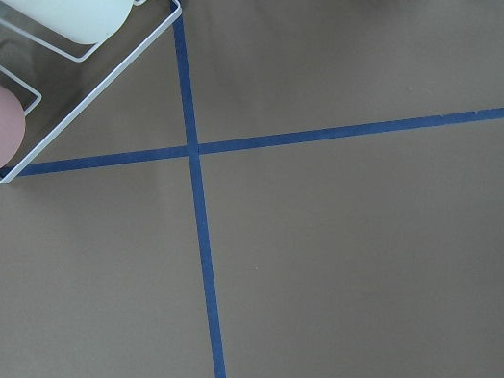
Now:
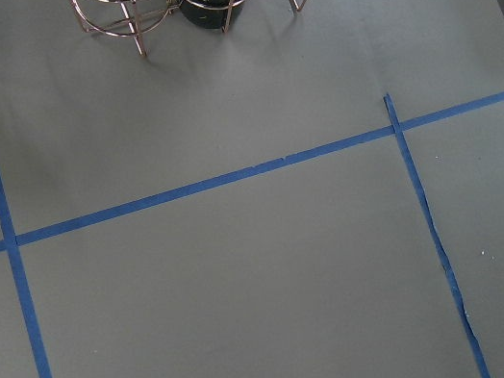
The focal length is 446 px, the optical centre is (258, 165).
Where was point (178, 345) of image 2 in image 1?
[333, 279]
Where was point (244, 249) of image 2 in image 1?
[415, 200]
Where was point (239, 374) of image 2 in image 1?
[386, 319]
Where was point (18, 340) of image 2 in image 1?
[189, 242]
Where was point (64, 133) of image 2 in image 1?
[256, 48]
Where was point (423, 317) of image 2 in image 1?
out of view
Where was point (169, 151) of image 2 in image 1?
[356, 84]
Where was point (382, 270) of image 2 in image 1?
out of view
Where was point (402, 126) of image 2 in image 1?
out of view
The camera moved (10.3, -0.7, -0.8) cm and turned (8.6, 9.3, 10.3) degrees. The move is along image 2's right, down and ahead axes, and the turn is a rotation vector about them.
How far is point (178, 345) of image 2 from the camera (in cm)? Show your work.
Same point in image 1: (333, 279)
Lens distortion: small
With the camera's turn undone = (333, 279) rotated by (-8.6, -9.3, -10.3) degrees = (288, 341)
Disparity in x = 288 - 178 = 110 px
Pixels from centre = 288 - 258 = 30 px
Depth = (focal length * move right - pixels from centre * move ahead) / disparity = (446 * 10.3 - 30 * (-0.8)) / 110 = (4593.8 - (-24)) / 110 = 4617.8 / 110 = 42.0 cm
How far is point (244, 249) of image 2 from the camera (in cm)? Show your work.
Same point in image 1: (415, 200)
Lens distortion: small
With the camera's turn undone = (415, 200) rotated by (-8.6, -9.3, -10.3) degrees = (349, 244)
Disparity in x = 349 - 244 = 105 px
Pixels from centre = 349 - 258 = 91 px
Depth = (focal length * move right - pixels from centre * move ahead) / disparity = (446 * 10.3 - 91 * (-0.8)) / 105 = (4593.8 - (-72.8)) / 105 = 4666.6 / 105 = 44.4 cm
